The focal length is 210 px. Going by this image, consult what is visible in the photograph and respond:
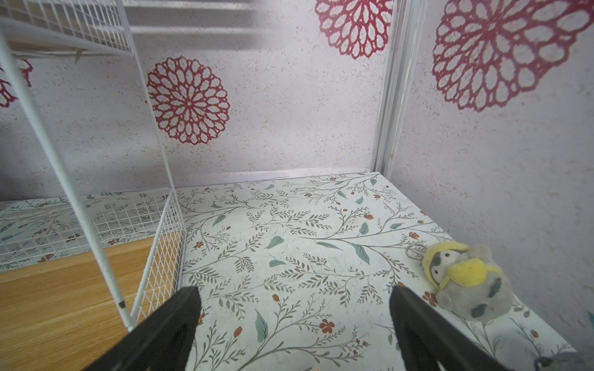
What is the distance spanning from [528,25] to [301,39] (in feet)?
1.12

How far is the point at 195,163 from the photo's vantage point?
1.670 ft

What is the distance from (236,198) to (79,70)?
1.248ft

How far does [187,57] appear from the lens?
0.42m

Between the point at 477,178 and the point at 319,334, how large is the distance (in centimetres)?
31.9

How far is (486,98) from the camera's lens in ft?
0.99

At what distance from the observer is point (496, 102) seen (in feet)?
0.94

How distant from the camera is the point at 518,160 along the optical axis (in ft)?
0.88

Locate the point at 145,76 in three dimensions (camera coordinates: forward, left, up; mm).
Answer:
(424, 306, 202)

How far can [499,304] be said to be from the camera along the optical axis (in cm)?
19.6

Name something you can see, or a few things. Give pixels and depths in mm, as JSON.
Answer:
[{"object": "small grey-and-yellow plush toy", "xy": [463, 280], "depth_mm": 207}]

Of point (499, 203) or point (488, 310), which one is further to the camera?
point (499, 203)

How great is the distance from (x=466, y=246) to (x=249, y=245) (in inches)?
10.93

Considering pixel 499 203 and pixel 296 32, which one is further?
pixel 296 32

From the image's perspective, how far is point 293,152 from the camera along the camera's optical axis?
0.53 metres

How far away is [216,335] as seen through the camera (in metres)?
0.21

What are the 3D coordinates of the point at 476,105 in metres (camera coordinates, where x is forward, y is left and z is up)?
(0.315, -0.277, 0.108)
